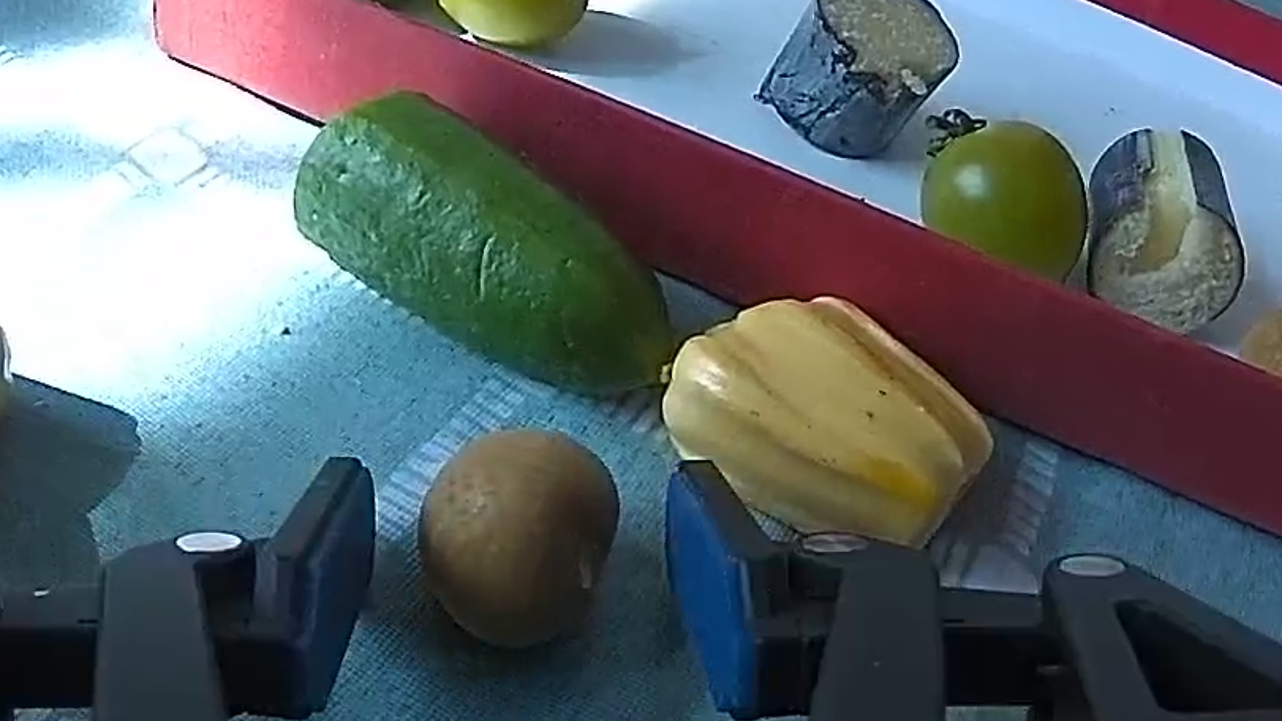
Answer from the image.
Is the small cucumber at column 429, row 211 too wide to fit between the fingers when they open to 5 cm?
=> No.
From the camera's view, does the red-rimmed white tray at column 639, row 117 sit to the right or to the left of the small cucumber?
=> Right.
Does the width of the small brown round fruit at column 516, row 524 exceed 6 cm?
=> No.
Hey, the place where the small brown round fruit at column 516, row 524 is: how would the red-rimmed white tray at column 639, row 117 have to move to get there, in the camera's left/right, up/down and forward/back?
=> 2.2 cm left; 5.7 cm down; 5.7 cm back.
